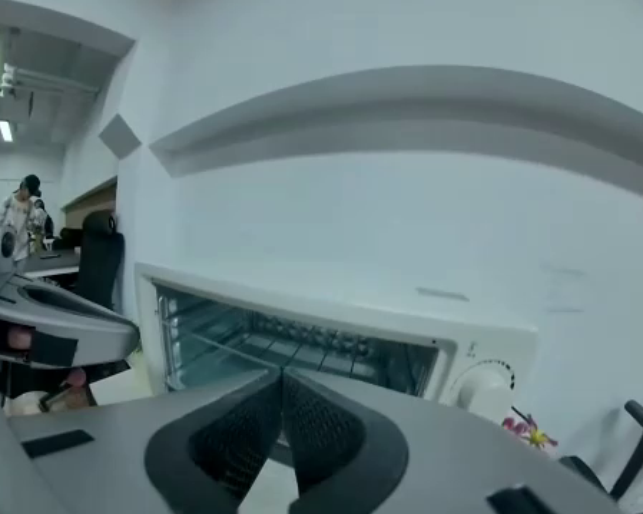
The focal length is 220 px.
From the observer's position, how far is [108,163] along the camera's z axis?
120.7 cm

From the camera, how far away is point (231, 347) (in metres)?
0.37

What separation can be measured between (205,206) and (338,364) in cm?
85.3

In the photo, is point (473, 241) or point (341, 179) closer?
point (473, 241)

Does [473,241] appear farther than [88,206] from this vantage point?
No

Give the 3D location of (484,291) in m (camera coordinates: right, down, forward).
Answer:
(0.426, 0.084, 0.505)

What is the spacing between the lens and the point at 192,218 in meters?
0.91

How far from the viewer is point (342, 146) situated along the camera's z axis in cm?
63.1

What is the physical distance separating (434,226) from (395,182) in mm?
157

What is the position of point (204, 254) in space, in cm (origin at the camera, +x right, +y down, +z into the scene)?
(-52.9, -1.6, 88.4)

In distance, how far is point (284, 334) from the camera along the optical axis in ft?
1.44

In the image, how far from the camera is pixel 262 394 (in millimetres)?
81

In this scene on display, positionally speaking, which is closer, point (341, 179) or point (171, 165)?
point (341, 179)

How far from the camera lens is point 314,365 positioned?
1.223 feet

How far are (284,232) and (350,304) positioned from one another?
599mm

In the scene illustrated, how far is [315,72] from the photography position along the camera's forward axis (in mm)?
488

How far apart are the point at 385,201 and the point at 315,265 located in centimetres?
28.2
